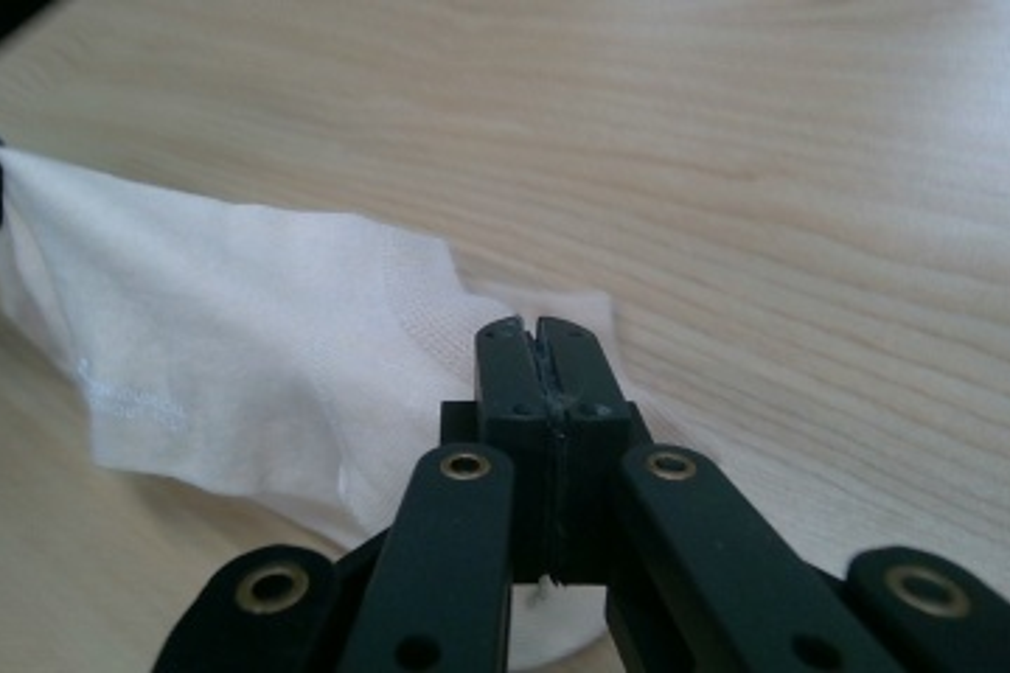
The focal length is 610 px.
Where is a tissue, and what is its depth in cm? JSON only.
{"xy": [237, 379], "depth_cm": 13.9}
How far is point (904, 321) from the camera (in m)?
0.15
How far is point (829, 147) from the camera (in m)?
0.18
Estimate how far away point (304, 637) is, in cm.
4.9
